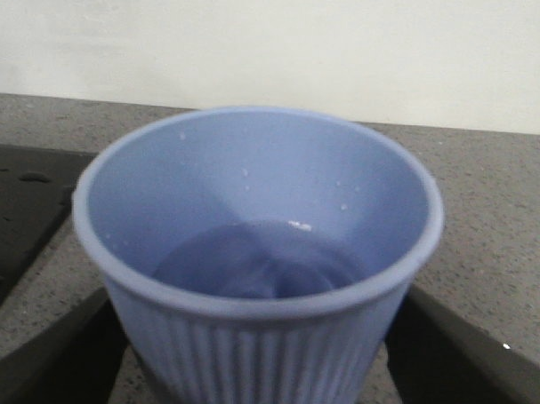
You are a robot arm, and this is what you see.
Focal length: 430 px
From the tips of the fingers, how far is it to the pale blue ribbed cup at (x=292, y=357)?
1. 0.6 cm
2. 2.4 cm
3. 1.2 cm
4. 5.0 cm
4. 5.0 cm
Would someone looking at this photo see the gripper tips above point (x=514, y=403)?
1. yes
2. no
1. yes
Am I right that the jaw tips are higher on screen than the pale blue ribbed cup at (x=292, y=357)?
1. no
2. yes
2. yes
